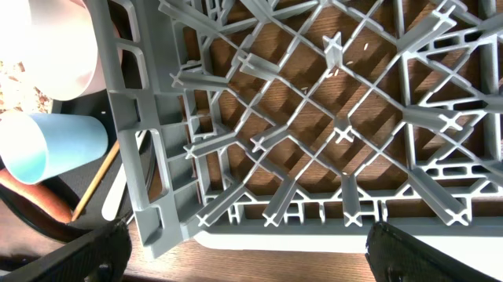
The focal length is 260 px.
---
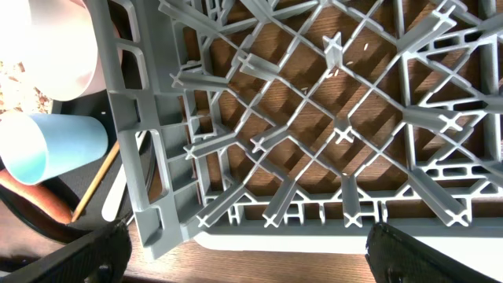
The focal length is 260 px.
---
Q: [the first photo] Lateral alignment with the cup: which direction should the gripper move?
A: left
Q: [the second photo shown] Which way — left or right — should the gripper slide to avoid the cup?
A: right
